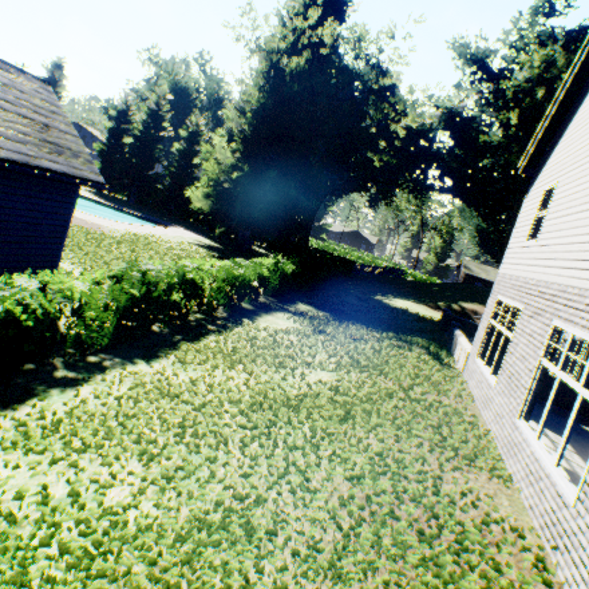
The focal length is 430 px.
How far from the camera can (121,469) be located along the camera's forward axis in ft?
18.6

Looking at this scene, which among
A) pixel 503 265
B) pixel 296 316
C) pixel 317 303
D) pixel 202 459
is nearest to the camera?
pixel 202 459

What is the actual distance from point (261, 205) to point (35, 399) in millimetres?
26597

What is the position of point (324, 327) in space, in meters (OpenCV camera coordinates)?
(1.19, 1.21, 17.03)

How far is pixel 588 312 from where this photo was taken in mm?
6714

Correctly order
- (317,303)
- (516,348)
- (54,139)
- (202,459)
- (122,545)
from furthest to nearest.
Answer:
(317,303), (54,139), (516,348), (202,459), (122,545)

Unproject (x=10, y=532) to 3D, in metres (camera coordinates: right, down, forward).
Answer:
(-2.77, 2.28, 4.46)

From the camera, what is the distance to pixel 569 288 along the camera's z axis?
7.71 meters

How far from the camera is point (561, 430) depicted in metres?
11.7

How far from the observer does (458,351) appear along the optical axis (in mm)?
15869

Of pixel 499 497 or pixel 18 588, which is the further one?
pixel 499 497

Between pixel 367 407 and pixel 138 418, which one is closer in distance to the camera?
pixel 138 418

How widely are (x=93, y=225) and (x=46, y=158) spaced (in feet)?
55.9

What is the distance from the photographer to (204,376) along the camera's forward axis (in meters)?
9.35

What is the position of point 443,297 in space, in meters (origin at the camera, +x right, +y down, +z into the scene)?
(13.12, 0.13, 37.65)

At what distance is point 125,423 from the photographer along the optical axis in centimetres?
677

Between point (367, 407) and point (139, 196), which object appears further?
point (139, 196)

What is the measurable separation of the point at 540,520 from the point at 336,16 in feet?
121

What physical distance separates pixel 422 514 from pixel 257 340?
794 centimetres

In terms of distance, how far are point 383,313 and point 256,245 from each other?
25.4 metres

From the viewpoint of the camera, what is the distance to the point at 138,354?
9836mm

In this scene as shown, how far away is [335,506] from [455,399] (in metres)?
6.56

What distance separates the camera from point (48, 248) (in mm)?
11522
